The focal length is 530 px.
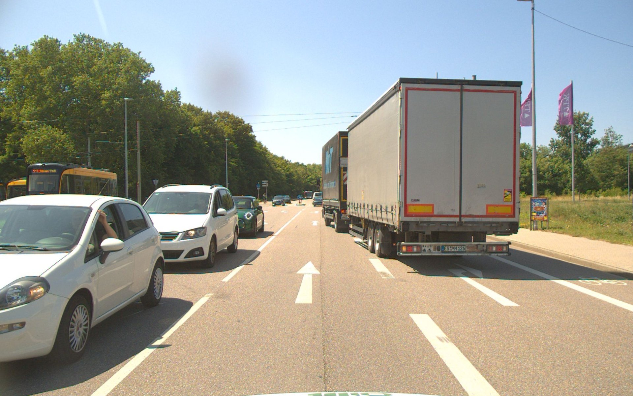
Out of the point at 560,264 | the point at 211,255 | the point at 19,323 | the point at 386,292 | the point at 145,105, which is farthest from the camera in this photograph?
the point at 145,105

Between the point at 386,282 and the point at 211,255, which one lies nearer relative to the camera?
the point at 386,282

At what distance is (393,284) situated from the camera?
9.48 metres

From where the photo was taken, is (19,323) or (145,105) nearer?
(19,323)

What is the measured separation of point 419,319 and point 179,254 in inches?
220

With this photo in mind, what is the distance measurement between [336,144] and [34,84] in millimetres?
65164

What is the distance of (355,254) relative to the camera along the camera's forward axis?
13923 mm

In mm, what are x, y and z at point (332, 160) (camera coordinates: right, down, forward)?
(440, -1339, 21967)

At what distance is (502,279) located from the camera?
10015 millimetres

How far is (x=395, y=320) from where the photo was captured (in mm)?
6593

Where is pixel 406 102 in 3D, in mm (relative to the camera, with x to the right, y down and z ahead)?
(1620, -1682, 10223)

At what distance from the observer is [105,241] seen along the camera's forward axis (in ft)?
20.1

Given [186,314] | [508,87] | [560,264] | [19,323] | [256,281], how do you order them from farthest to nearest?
1. [560,264]
2. [508,87]
3. [256,281]
4. [186,314]
5. [19,323]

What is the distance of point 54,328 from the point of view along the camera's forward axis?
4.47 meters

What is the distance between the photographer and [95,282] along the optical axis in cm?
517

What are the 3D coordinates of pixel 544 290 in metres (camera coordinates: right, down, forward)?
(3.74, 1.53, 8.93)

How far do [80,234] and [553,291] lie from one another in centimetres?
724

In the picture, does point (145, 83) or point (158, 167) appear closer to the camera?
point (145, 83)

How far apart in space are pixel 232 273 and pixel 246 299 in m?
2.68

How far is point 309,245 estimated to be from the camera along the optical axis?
53.1 ft

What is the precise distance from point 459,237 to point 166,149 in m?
70.6

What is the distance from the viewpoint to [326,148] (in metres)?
24.3

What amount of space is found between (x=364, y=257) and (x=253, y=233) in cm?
692
